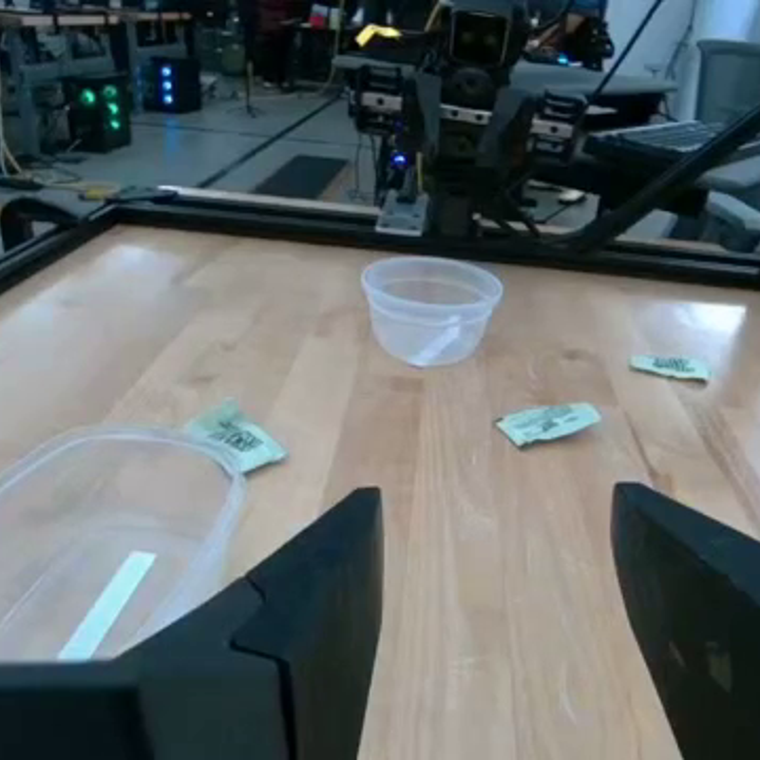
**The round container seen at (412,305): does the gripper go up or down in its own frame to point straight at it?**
down

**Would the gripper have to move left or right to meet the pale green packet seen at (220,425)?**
left

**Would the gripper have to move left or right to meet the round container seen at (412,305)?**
left

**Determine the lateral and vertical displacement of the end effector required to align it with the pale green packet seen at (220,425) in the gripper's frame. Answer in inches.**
left by 5.5 inches, then down by 4.3 inches

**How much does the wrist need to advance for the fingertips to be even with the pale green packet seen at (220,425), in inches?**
11.3 inches

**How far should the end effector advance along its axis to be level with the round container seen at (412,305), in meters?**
0.383 meters

